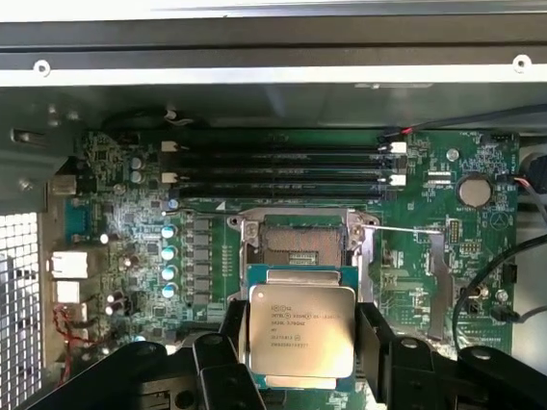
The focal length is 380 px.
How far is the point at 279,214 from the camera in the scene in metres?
0.261

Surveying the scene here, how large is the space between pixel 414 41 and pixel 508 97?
95 mm

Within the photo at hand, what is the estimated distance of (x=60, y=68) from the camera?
0.372 ft

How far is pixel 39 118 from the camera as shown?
0.193 m

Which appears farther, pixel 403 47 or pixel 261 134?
pixel 261 134

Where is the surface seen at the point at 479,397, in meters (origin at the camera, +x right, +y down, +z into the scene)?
(0.050, 0.047, 0.092)

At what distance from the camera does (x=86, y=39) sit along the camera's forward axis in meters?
0.111

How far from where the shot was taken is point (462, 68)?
4.18 inches

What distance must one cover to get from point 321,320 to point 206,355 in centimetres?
5.3

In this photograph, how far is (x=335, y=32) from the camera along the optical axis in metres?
0.106

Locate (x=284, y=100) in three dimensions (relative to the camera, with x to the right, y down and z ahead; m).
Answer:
(0.005, -0.051, 0.186)

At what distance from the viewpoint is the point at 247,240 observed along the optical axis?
10.34 inches

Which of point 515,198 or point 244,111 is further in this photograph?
point 515,198

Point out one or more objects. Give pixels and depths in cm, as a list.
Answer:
- open cpu socket (298, 243): 25.8 cm

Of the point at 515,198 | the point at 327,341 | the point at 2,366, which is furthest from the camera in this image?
the point at 515,198

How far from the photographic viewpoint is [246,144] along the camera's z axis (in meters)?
0.262

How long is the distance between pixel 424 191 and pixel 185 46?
19.9 cm

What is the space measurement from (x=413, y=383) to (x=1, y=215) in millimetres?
220
